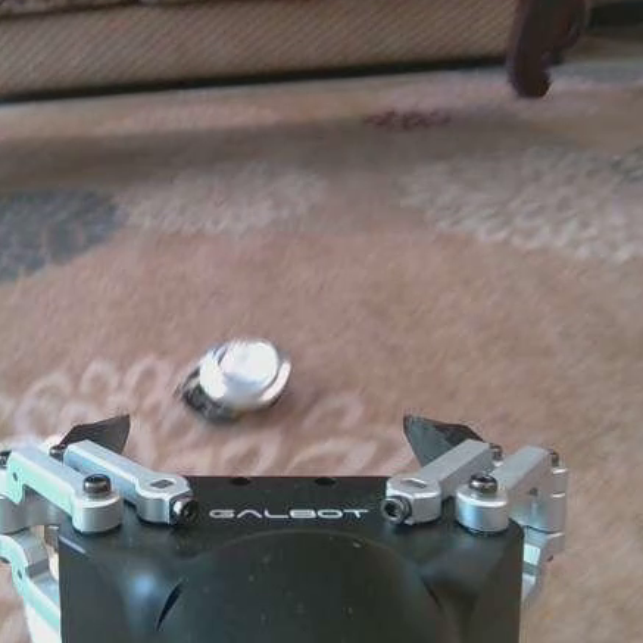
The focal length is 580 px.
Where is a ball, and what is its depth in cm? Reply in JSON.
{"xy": [239, 375], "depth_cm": 42.4}
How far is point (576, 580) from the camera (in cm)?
30.2
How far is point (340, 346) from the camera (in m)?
0.513
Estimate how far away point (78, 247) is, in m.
0.759
